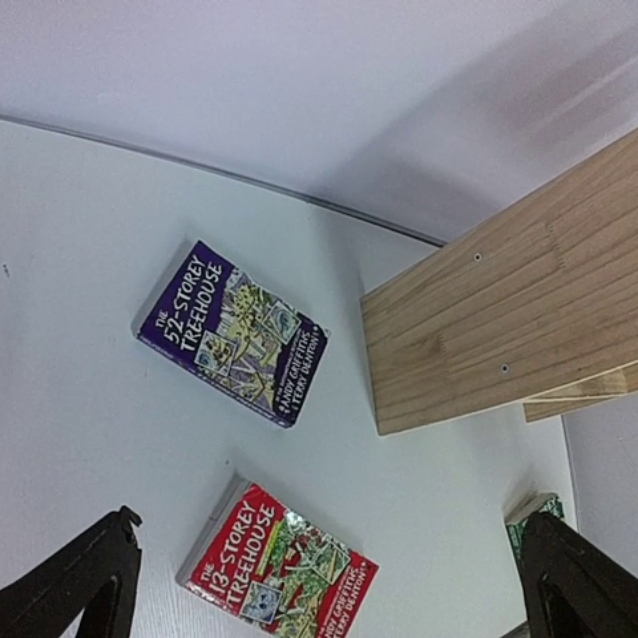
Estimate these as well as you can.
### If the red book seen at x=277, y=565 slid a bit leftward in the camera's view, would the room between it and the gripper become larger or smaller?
Larger.

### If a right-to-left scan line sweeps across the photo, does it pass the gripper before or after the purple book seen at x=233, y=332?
Before.

